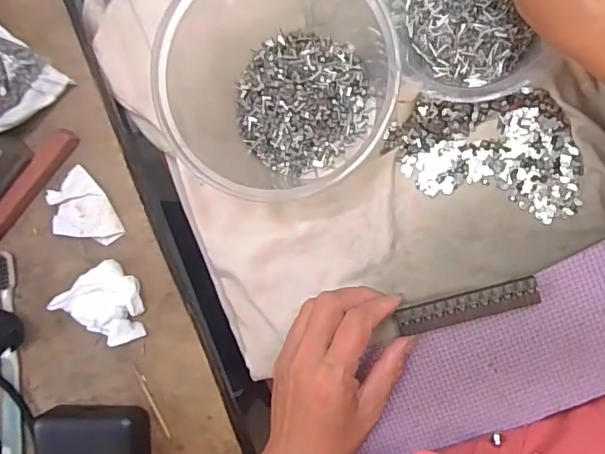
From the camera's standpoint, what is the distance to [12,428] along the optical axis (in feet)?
1.255

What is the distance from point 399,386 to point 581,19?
25.4 cm

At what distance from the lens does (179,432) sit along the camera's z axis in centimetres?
36.3

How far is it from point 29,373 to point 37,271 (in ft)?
0.244

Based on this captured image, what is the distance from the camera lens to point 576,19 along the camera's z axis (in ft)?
0.748

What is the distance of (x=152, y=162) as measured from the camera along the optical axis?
16.90 inches

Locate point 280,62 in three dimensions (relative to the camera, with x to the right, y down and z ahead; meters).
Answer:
(-0.012, -0.113, 0.367)

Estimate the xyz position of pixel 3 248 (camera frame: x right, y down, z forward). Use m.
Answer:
(-0.209, 0.018, 0.391)

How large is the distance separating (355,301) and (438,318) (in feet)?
0.216

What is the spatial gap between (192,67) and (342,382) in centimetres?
24.4

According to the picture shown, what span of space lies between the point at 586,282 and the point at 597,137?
9.7 cm

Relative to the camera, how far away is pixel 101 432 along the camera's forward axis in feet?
1.153

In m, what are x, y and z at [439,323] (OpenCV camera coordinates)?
(0.096, 0.068, 0.335)

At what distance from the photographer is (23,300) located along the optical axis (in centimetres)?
39.1

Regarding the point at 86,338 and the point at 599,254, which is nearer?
the point at 599,254

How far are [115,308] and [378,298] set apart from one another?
17.7 cm

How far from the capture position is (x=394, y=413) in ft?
1.153

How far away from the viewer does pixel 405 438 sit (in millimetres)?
348

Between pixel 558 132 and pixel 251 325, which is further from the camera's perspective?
pixel 251 325

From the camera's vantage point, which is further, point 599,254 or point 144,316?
point 144,316

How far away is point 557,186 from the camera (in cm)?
31.8
